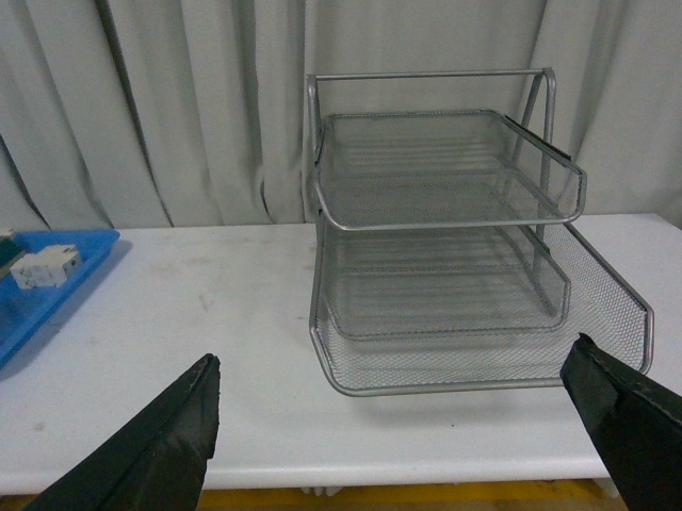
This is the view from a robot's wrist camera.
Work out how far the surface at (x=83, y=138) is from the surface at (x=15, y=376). 37.4 centimetres
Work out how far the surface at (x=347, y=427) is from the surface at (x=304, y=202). 42.8 centimetres
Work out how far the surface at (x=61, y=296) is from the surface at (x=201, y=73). 36.5 centimetres
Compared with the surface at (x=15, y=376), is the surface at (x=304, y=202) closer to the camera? no
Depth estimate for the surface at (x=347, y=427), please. Around 39.7 centimetres.
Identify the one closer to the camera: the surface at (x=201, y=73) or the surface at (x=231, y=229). The surface at (x=201, y=73) is closest.
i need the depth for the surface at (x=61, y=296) Estimated at 57.1 centimetres.
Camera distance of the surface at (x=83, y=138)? Its depth is about 65.7 centimetres.
